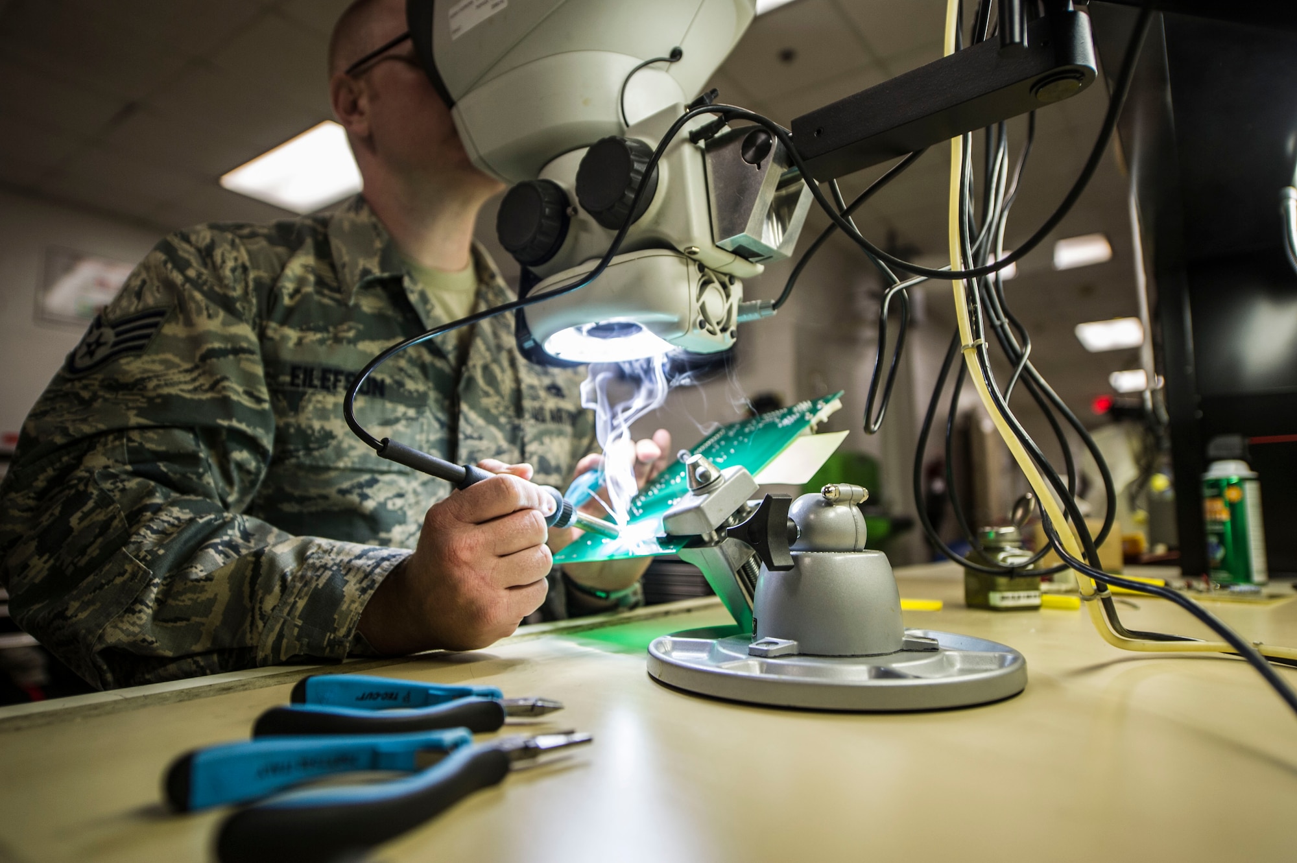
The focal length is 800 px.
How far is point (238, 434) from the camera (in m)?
0.757
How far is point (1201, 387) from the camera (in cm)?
106.0
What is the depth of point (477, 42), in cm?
62.2
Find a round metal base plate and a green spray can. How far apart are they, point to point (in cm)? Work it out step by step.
Round metal base plate: pixel (840, 674), depth ≈ 40.7 cm
Green spray can: pixel (1233, 515), depth ≈ 88.5 cm
Difference across the image ≈ 55.1 cm
Depth difference = 88.5 − 40.7 = 47.8 cm
Total distance = √(difference across the image² + depth difference²) = √(55.1² + 47.8²) = 72.9 cm
